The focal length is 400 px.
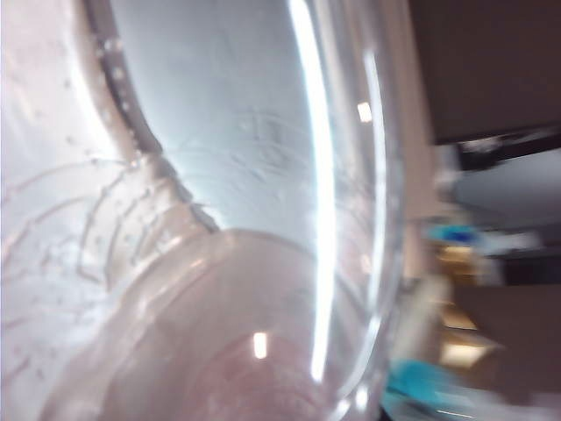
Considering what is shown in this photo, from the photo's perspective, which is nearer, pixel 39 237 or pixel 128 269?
pixel 39 237

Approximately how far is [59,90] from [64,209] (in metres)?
0.055

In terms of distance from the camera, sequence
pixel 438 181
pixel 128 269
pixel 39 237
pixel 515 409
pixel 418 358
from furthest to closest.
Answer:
pixel 438 181 → pixel 418 358 → pixel 515 409 → pixel 128 269 → pixel 39 237

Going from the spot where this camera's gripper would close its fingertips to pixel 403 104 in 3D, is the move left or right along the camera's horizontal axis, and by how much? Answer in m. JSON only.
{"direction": "right", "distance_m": 0.161}

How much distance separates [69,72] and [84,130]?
0.027 meters

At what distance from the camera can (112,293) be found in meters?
0.194

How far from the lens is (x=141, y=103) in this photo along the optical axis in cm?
21.7

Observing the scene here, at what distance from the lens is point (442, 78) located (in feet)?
1.659

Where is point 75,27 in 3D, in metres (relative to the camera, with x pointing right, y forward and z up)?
(-0.100, 0.190, 0.086)

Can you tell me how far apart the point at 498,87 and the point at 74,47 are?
0.458 meters

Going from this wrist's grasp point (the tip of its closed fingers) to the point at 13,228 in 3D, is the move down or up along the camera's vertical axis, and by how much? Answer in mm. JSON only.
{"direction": "up", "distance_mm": 29}

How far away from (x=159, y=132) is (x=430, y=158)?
0.394 m

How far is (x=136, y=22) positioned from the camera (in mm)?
211

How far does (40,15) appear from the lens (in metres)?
0.176

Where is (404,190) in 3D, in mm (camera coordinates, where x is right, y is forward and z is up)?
(162, 543, 25)

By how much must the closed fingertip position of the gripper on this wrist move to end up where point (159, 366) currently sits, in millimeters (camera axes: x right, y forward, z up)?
(-55, 109, -43)

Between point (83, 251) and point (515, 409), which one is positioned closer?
point (83, 251)

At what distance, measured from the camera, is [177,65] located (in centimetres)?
22.8

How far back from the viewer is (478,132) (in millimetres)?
499

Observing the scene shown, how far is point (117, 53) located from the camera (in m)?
0.206

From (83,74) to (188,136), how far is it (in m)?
0.061

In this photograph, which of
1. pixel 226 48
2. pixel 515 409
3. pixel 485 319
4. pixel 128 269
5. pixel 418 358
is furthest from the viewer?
pixel 485 319

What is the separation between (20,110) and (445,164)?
0.471 metres

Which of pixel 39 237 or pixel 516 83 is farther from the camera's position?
pixel 516 83

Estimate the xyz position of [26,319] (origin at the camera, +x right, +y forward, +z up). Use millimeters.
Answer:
(-105, 163, -45)

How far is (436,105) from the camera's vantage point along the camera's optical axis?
51.8cm

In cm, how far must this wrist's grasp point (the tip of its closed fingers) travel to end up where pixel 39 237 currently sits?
12.4
